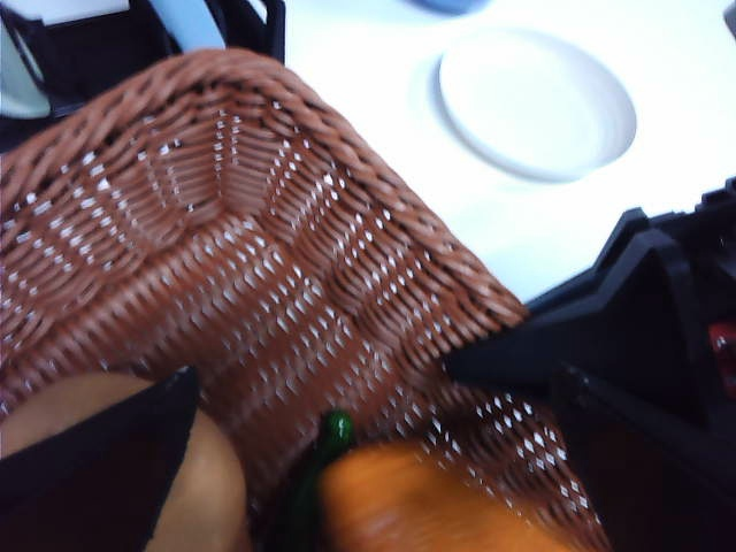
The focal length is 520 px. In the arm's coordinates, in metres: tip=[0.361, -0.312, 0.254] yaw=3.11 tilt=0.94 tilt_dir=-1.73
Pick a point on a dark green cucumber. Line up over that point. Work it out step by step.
Dark green cucumber: pixel (297, 520)
Spot straight below the gripper: (343, 455)
Gap right in the image ≈ -0.014 m
Gap up in the image ≈ -0.018 m
Image right, in the arm's axes = (cos(yaw), sin(yaw)) = (cos(3.11), sin(3.11)) = (-1.000, 0.032)
Image up, in the arm's axes = (-sin(yaw), cos(yaw)) = (-0.032, -1.000)
Move = gap right · image right + gap up · image up = -0.014 · (-1.000, 0.032) + (-0.018) · (-0.032, -1.000) = (0.015, 0.018) m
Target = tip + move = (0.361, -0.312) + (0.015, 0.018) = (0.376, -0.294) m
Distance to move = √(0.015² + 0.018²) = 0.023 m
Lined up before moving (within 0.02 m)? 0.023 ≥ 0.02, so no
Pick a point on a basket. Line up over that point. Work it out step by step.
Basket: pixel (205, 221)
Spot straight below the gripper: (343, 455)
Gap right in the image ≈ -0.069 m
Gap up in the image ≈ 0.109 m
Image right, in the arm's axes = (cos(yaw), sin(yaw)) = (cos(3.11), sin(3.11)) = (-1.000, 0.032)
Image up, in the arm's axes = (-sin(yaw), cos(yaw)) = (-0.032, -1.000)
Move = gap right · image right + gap up · image up = -0.069 · (-1.000, 0.032) + 0.109 · (-0.032, -1.000) = (0.066, -0.111) m
Target = tip + move = (0.361, -0.312) + (0.066, -0.111) = (0.427, -0.423) m
Distance to move = √(0.066² + (-0.111)²) = 0.129 m
Lined up before moving (within 0.02 m)? 0.129 ≥ 0.02, so no
